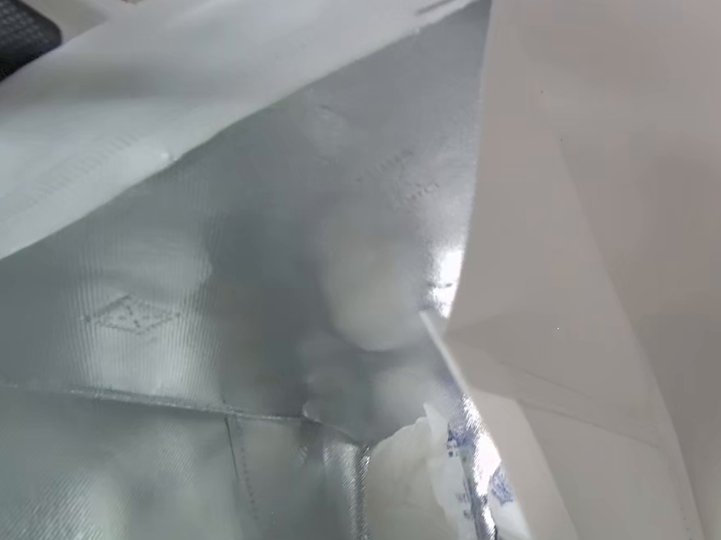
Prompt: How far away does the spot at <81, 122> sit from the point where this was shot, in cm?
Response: 14.0

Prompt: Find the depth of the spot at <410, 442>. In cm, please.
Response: 37.6

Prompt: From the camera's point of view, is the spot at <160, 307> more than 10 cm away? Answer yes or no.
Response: yes

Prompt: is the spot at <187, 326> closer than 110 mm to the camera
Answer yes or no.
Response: no

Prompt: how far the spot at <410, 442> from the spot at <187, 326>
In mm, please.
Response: 188

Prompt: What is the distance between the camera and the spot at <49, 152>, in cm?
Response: 14.3

